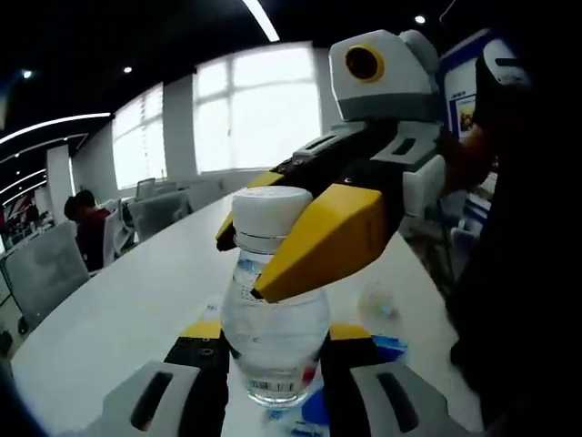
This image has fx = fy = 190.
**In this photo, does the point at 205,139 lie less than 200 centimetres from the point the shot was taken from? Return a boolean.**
False

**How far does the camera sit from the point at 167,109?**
234.3 centimetres

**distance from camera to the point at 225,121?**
231.1 centimetres

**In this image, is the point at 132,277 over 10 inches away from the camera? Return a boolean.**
True

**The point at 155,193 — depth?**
235.9 centimetres

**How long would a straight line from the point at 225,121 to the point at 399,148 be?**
281.6 centimetres

